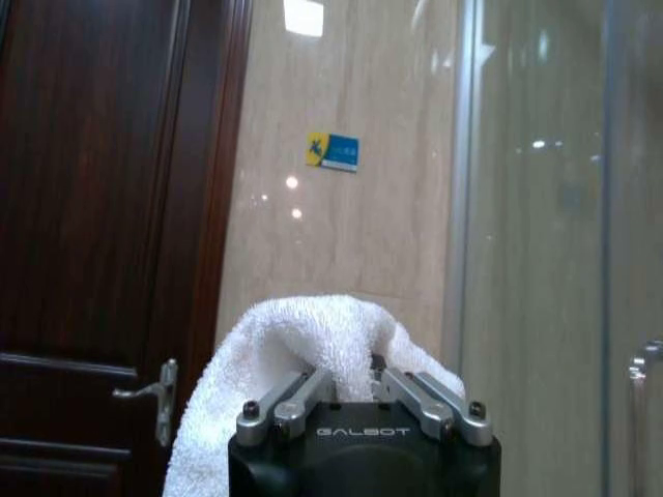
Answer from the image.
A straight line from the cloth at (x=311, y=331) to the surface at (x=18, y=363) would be 0.955 meters long.
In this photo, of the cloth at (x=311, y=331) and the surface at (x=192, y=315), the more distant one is the surface at (x=192, y=315).
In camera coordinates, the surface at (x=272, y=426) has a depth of 0.133 meters.
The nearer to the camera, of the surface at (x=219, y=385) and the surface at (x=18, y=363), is the surface at (x=219, y=385).
